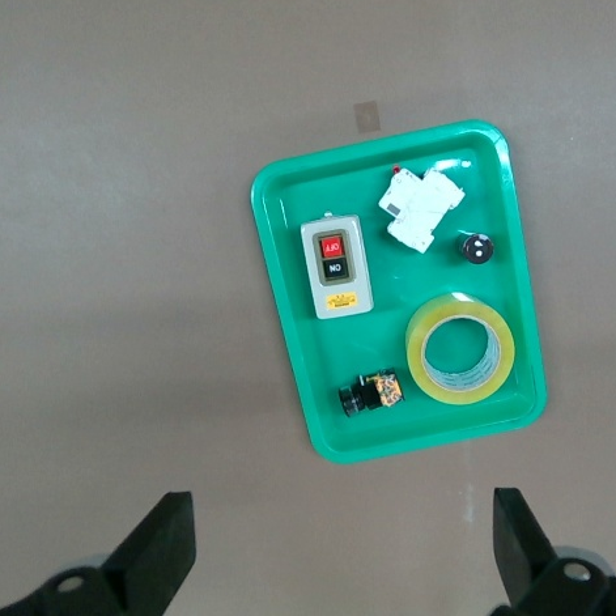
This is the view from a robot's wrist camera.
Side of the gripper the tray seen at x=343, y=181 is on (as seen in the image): left
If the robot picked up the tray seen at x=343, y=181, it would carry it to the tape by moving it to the right in the frame.
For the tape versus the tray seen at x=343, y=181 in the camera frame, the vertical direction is down.
